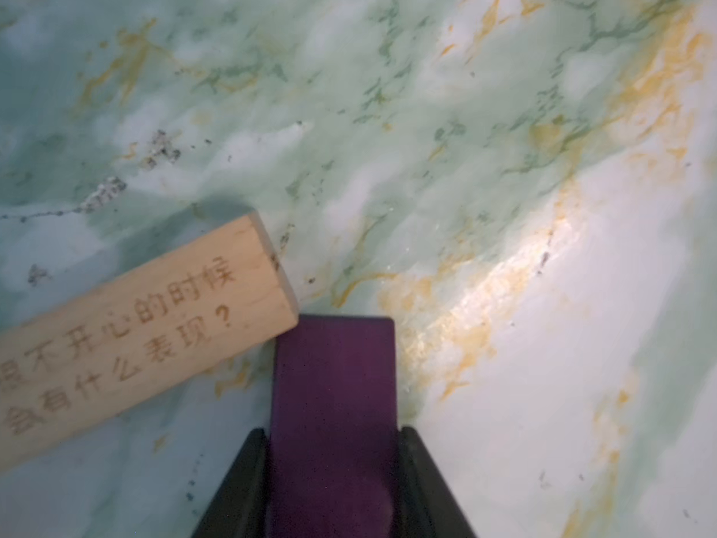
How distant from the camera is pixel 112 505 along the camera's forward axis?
100 millimetres

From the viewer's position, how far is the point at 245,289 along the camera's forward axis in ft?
0.269

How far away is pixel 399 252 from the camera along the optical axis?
0.100 meters

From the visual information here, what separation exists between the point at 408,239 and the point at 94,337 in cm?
7.4

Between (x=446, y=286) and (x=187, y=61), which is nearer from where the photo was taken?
(x=187, y=61)

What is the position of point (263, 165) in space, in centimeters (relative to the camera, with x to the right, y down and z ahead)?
(-2.3, -2.4, 9.0)

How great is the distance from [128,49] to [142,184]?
2.9 cm

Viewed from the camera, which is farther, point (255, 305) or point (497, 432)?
point (497, 432)

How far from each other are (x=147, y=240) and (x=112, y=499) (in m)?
0.064

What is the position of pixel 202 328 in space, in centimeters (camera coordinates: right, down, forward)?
(-3.4, 1.2, 8.2)

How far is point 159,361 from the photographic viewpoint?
8.1 centimetres

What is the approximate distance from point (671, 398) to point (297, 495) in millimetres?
105

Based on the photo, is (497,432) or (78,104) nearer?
(78,104)

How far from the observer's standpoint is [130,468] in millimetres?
99

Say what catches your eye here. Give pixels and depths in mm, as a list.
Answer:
- purple brick [331, 414]: 94 mm

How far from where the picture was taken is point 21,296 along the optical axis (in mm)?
87

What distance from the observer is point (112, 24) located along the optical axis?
0.259ft

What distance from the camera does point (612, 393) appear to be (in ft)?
0.381
